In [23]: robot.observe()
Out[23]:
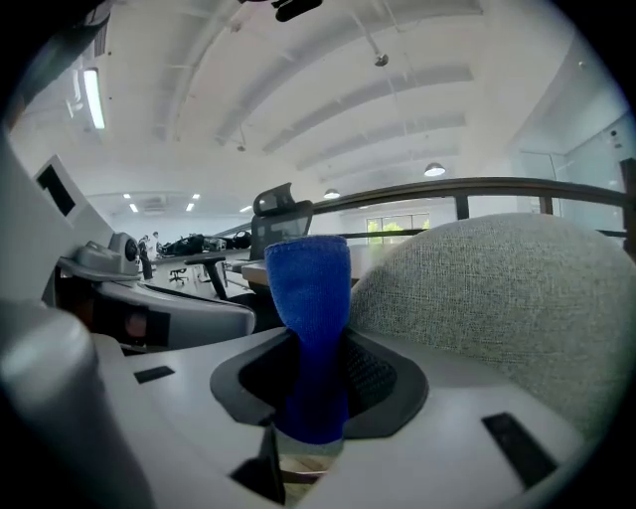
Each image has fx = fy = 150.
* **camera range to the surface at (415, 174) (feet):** 16
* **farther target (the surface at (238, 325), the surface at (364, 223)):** surface at (364, 223)
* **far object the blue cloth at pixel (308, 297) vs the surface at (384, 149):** surface at (384, 149)
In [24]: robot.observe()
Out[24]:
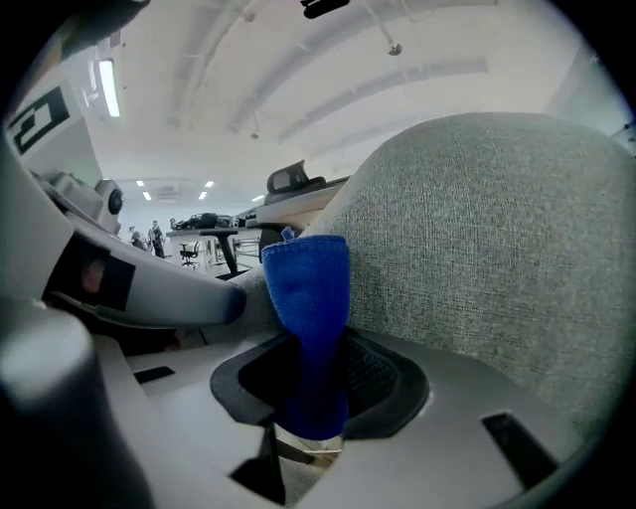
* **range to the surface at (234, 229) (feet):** 3
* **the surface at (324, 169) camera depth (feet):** 18
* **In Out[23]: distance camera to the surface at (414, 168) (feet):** 15
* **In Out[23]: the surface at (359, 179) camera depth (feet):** 19
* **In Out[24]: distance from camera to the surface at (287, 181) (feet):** 3
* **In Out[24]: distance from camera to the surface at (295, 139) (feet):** 12
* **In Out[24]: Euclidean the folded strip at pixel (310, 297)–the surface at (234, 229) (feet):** 3
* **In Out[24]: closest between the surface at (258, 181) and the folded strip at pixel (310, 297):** folded strip at pixel (310, 297)
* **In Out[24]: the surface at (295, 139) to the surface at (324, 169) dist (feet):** 6
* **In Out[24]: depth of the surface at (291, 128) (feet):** 11
